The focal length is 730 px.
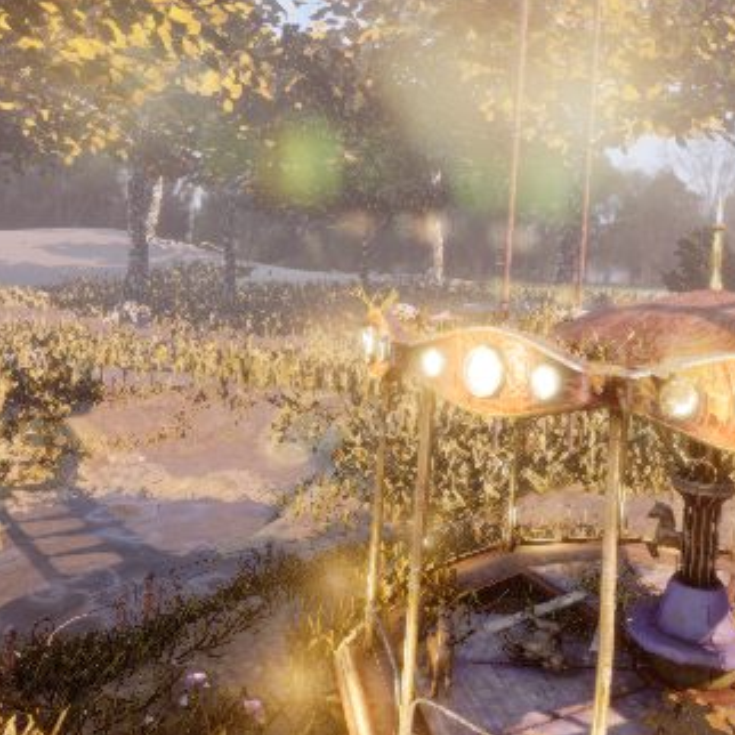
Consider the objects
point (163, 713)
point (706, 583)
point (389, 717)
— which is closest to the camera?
point (389, 717)

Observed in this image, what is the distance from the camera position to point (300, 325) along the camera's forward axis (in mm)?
48873

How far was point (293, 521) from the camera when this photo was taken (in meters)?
17.4

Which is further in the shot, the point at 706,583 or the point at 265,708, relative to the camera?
the point at 265,708

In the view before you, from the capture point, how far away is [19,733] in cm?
929

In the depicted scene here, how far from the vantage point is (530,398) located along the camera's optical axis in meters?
5.19

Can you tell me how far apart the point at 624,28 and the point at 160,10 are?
81.5 feet

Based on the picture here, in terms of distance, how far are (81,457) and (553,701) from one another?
57.1 ft

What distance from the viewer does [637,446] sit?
60.3ft

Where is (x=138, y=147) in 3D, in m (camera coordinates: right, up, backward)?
(-16.05, 16.23, -55.15)

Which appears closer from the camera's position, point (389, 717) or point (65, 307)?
point (389, 717)

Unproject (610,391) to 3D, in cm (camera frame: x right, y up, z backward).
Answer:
(166, -16, -480)

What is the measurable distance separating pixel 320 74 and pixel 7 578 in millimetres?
38628

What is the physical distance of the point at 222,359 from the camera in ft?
101

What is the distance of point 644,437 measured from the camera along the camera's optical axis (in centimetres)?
2000

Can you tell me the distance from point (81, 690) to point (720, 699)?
7.36 meters

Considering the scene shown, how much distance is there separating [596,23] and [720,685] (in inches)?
581

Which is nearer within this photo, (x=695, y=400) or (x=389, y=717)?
(x=695, y=400)

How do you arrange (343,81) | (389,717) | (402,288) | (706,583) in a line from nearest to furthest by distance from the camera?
(389,717) → (706,583) → (343,81) → (402,288)

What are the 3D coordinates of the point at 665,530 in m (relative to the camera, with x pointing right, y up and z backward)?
(4.59, -2.48, -10.96)

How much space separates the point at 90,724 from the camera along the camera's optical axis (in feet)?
30.3

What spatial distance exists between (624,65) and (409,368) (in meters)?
38.0

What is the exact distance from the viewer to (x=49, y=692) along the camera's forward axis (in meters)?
9.99
